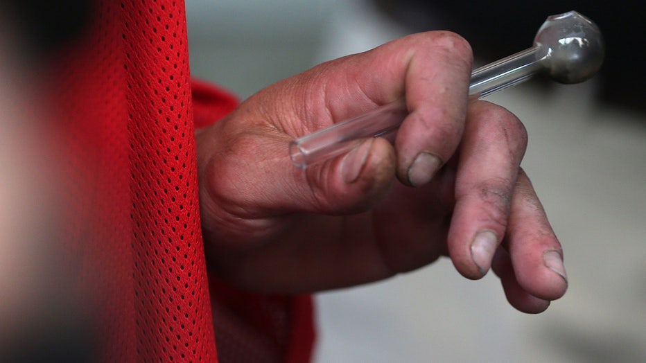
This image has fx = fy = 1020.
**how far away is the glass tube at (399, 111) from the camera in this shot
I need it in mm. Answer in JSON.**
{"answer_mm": 331}

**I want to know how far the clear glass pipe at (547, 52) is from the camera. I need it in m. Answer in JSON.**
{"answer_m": 0.349}

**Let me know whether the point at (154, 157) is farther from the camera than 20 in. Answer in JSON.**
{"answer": false}

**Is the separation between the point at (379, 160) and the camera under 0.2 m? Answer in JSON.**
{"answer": false}

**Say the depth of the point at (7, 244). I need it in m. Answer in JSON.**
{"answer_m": 0.311}

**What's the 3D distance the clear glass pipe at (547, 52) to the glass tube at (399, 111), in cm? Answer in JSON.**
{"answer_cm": 5.9}

